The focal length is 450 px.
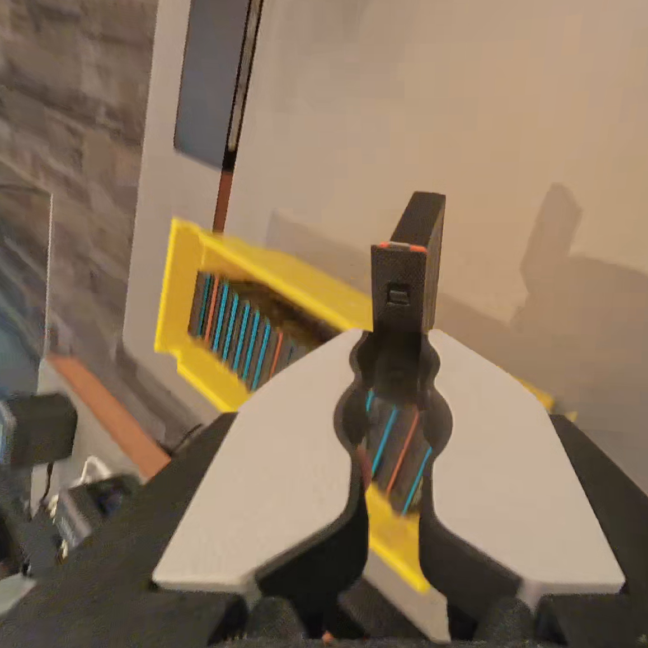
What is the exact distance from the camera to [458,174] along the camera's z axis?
0.305 m

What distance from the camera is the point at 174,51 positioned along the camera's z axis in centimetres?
53.7

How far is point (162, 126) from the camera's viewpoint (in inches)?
22.18

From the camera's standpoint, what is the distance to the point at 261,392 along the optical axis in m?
0.102

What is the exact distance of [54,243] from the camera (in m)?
2.716

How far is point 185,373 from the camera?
1.182ft

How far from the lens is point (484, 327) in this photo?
29.3 centimetres

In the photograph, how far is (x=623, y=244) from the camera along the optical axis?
23.3 centimetres

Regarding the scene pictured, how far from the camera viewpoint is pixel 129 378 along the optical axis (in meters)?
2.215
